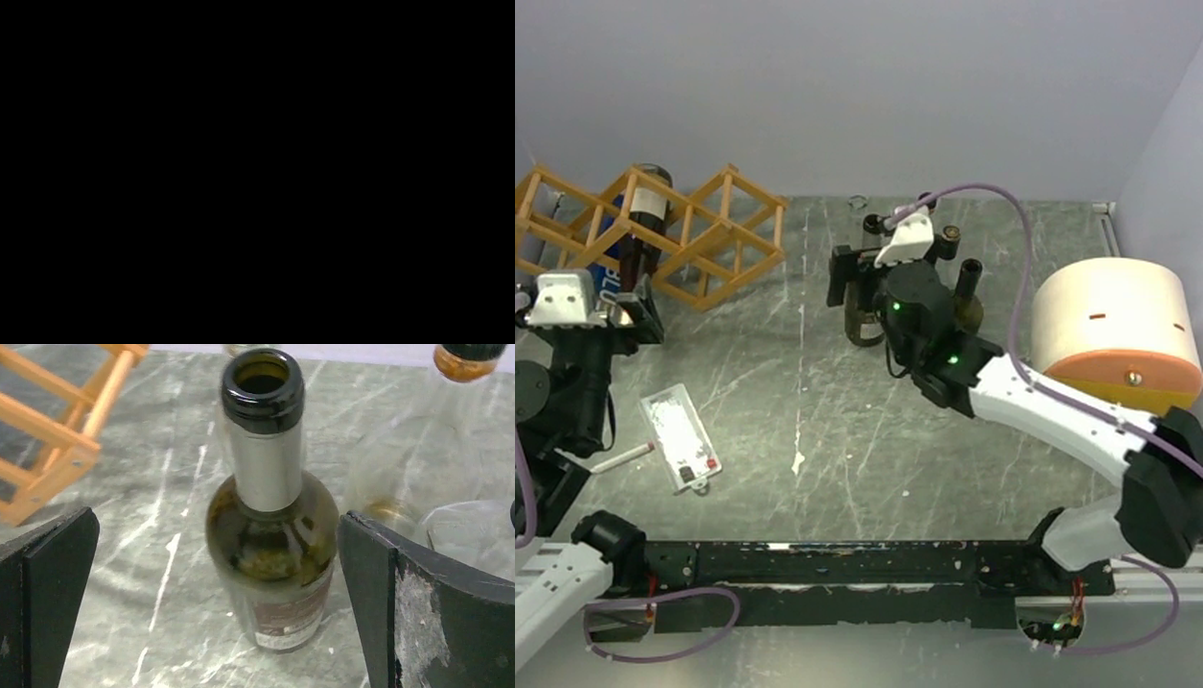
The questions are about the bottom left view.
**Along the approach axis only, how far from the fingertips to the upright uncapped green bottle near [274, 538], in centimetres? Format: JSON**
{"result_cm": 2.2}

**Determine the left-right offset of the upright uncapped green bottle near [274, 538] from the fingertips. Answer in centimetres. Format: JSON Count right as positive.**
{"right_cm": 2.5}

